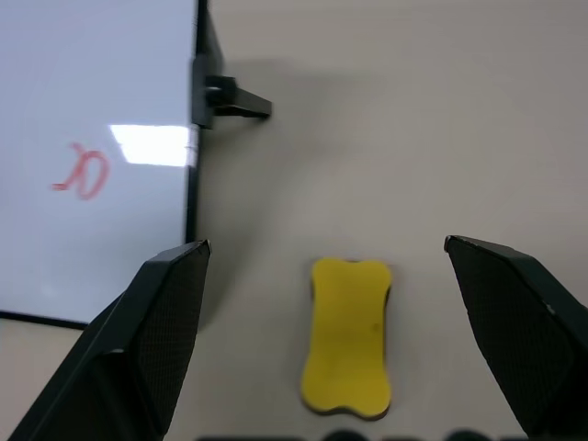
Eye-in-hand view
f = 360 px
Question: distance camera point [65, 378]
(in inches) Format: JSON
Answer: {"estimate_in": 2.2}

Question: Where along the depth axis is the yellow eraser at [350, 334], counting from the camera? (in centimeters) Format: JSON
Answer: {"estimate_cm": 17.5}

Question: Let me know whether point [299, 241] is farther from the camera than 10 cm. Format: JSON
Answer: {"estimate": true}

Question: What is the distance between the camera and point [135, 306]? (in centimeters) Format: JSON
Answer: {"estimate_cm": 6.5}

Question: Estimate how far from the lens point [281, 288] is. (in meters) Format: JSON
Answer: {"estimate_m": 0.194}

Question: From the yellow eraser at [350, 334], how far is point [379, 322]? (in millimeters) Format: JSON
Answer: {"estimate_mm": 15}

